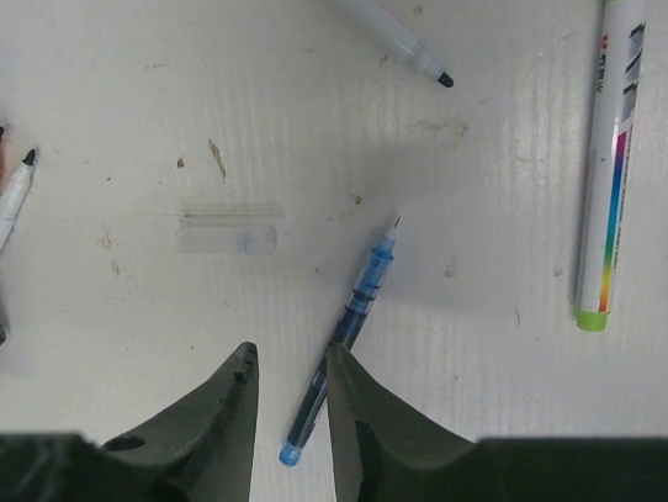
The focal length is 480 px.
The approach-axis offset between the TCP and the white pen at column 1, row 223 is 9 centimetres.
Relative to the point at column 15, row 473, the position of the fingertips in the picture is higher.
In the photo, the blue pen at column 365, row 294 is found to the right of the gripper.
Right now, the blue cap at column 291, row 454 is 9 centimetres from the gripper tips.
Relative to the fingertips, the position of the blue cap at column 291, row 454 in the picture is lower.
